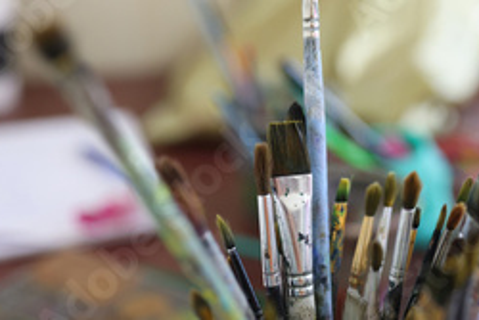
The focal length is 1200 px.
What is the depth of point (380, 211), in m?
0.636
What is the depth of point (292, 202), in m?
0.581
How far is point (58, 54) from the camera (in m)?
0.495
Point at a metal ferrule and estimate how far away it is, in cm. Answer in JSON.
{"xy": [296, 221], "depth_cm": 58.6}
